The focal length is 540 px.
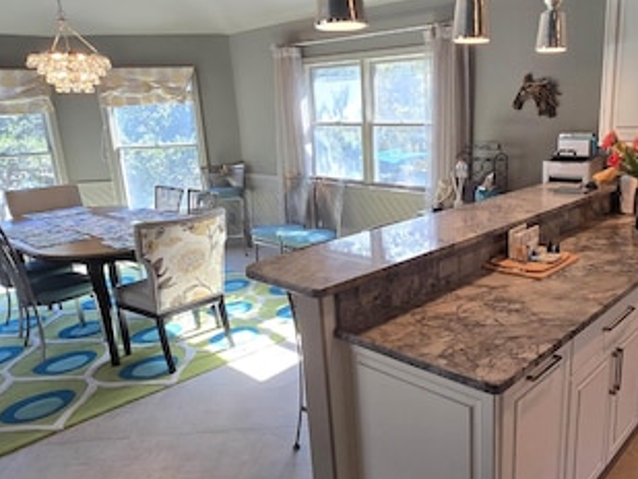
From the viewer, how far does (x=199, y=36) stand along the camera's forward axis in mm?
6602

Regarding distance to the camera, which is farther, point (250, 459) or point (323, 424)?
point (250, 459)

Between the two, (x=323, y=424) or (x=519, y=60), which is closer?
(x=323, y=424)

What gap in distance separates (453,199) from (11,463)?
3206 millimetres

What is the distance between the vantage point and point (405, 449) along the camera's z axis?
168cm

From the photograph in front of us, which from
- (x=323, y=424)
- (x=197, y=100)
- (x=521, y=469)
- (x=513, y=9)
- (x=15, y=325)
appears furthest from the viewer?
(x=197, y=100)

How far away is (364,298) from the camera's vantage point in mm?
1794

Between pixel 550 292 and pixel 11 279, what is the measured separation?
369 cm

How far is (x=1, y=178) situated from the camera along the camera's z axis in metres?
6.24

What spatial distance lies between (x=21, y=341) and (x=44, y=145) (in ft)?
8.85

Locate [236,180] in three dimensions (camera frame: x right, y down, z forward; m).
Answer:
(-0.88, -0.67, 6.73)

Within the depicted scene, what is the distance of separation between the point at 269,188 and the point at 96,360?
3.23 m

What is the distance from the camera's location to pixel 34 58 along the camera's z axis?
4341 mm

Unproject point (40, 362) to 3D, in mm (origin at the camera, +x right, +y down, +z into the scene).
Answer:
(-1768, 826, 4017)

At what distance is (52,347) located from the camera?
13.9ft

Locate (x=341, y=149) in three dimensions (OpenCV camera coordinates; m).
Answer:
(0.29, -0.91, 5.69)

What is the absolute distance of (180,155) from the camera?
680 centimetres

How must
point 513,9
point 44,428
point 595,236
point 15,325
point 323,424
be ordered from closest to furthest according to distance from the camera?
point 323,424
point 595,236
point 44,428
point 513,9
point 15,325

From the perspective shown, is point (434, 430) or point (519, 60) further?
point (519, 60)

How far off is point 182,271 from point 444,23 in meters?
2.73

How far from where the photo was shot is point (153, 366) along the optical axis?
149 inches

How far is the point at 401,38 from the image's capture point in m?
4.73

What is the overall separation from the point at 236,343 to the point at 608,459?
2617mm
